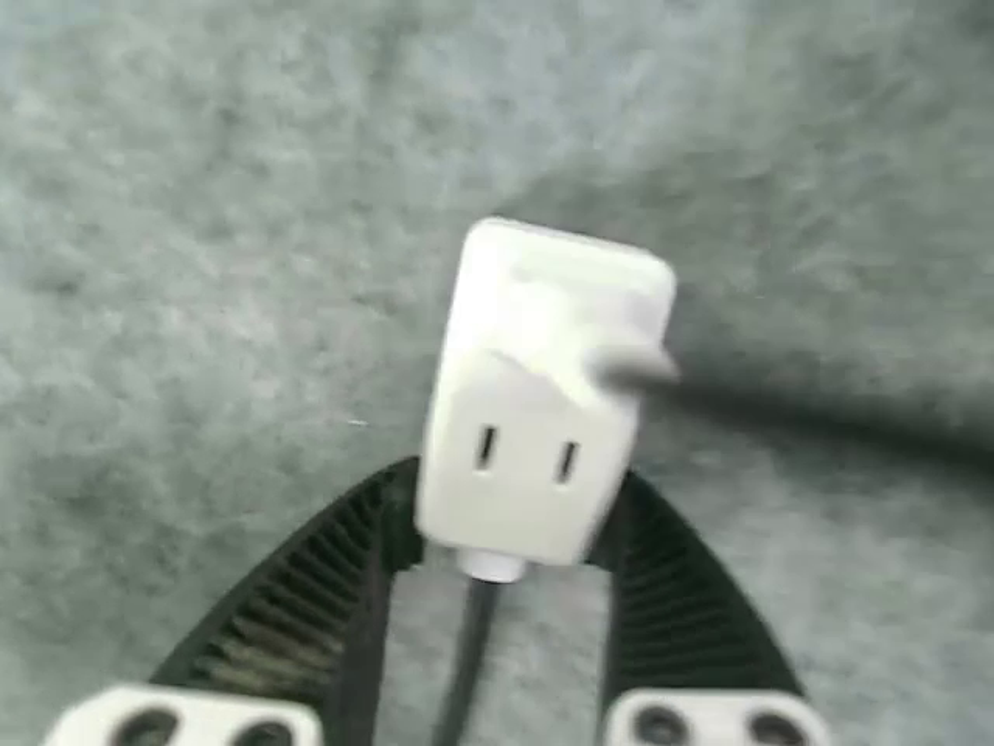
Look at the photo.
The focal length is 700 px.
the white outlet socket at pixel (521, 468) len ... 51 mm.
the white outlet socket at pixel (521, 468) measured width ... 29 mm.
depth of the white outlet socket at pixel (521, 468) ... 104 mm.
